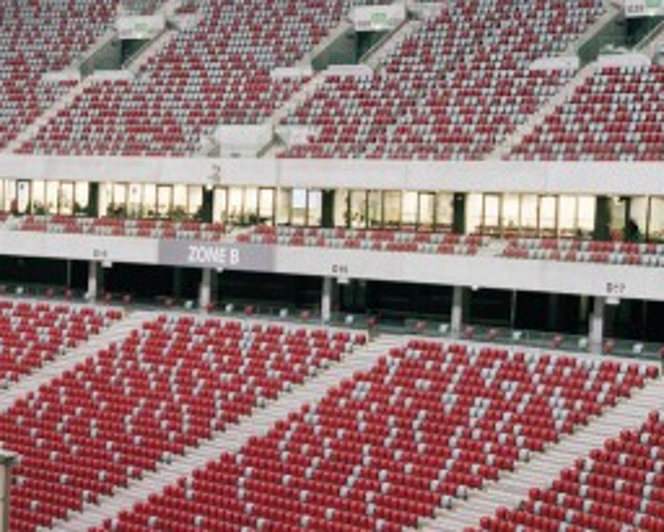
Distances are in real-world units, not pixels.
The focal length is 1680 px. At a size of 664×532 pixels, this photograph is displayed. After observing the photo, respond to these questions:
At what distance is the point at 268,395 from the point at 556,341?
808cm

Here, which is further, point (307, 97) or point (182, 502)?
point (307, 97)

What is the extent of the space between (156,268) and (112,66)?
9.23m

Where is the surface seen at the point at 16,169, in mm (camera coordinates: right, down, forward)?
(-11080, -3380, 58723)

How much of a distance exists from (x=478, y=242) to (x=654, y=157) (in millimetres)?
5330

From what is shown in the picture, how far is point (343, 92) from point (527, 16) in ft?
21.5

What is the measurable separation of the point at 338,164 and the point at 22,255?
478 inches

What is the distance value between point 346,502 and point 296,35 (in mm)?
27317

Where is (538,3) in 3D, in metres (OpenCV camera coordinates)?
(6.86, -8.73, 57.12)

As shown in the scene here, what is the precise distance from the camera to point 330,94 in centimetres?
5665

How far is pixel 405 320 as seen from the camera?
51212 mm

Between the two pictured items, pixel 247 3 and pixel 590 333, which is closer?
pixel 590 333

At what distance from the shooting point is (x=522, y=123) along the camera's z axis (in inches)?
1998

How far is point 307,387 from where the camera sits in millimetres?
44415

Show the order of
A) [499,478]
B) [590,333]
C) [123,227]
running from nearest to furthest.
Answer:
[499,478], [590,333], [123,227]

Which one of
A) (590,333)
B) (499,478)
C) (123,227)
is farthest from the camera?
(123,227)

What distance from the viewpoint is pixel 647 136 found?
4755 centimetres

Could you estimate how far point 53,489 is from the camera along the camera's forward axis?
134 feet

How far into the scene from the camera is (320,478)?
38.4 metres

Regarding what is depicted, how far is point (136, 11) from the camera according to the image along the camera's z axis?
6577 centimetres

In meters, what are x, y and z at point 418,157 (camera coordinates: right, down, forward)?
(2.61, -3.29, 51.36)

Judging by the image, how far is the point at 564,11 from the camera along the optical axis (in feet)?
184

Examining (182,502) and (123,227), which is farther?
(123,227)
